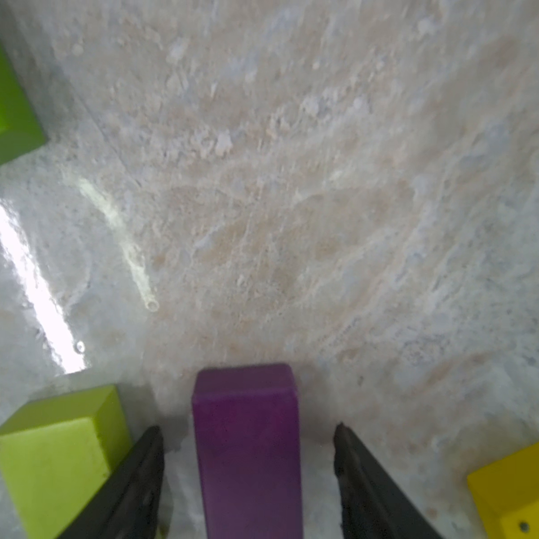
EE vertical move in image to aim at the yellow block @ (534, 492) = down
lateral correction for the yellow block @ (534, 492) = right by 9 cm
